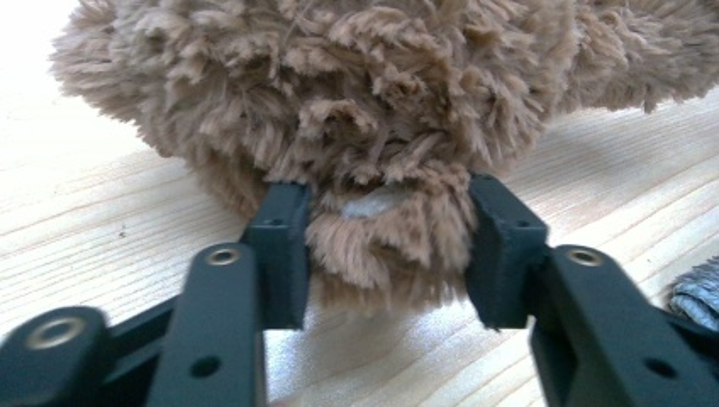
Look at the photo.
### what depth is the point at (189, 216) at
About 0.153 m.

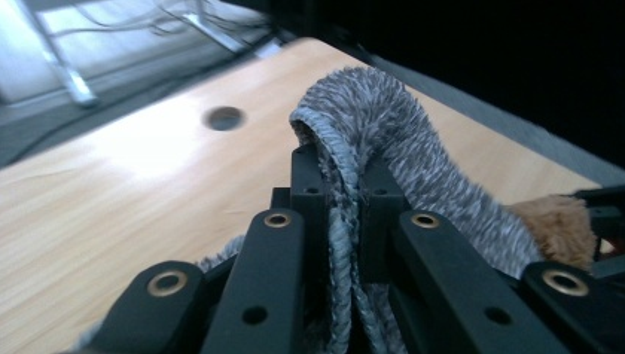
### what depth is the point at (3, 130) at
About 1.233 m.

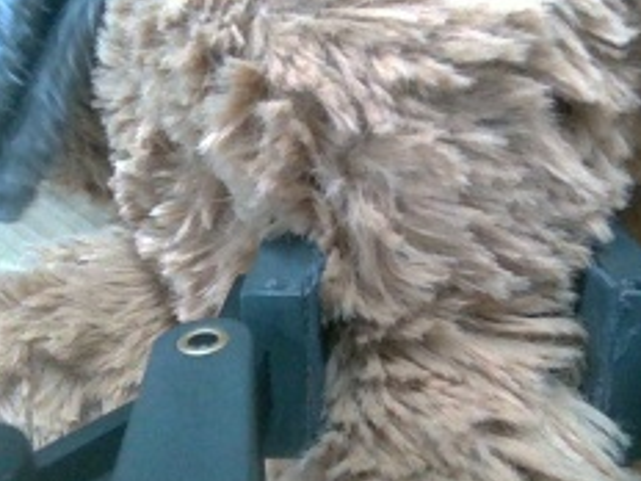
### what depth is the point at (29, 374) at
About 0.118 m.

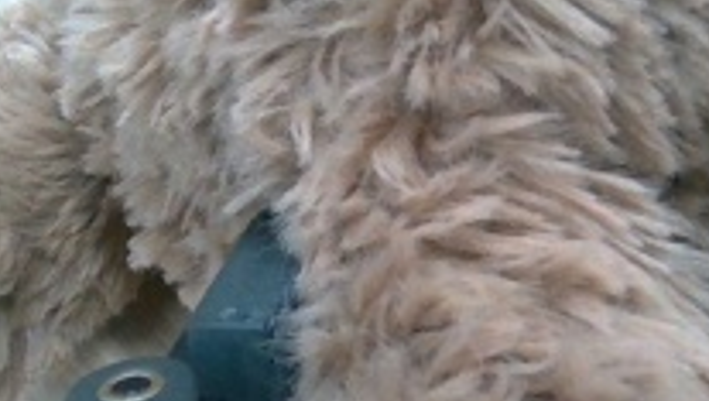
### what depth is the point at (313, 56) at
About 0.080 m.

